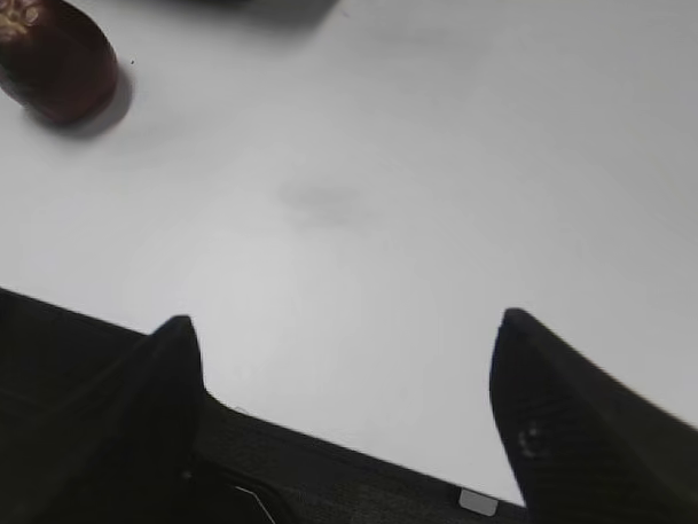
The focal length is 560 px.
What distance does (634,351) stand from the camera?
0.32 m

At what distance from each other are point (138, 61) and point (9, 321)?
1034mm

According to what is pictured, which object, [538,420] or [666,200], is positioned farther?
[666,200]

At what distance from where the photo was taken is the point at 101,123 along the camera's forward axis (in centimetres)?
39.5

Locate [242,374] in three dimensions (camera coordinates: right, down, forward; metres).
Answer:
(-0.061, 0.064, 0.326)

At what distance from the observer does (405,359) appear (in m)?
0.32

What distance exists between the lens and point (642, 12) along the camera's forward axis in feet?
1.32

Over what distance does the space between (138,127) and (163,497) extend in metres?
0.34

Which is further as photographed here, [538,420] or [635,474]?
[538,420]

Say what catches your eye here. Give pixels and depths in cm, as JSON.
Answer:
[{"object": "dark red apple", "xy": [49, 56], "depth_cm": 34.1}]

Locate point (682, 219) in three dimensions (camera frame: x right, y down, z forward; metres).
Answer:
(0.202, -0.026, 0.341)

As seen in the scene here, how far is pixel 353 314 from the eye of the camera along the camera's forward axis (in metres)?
0.33

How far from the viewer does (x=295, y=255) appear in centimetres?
35.0

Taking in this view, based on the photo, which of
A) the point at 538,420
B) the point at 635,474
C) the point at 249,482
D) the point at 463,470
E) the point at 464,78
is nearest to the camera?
the point at 635,474

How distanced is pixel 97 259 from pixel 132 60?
0.519ft

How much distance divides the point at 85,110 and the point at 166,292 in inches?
5.58

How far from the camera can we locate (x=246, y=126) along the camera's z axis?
0.39 meters

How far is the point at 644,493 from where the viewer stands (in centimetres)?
6.5
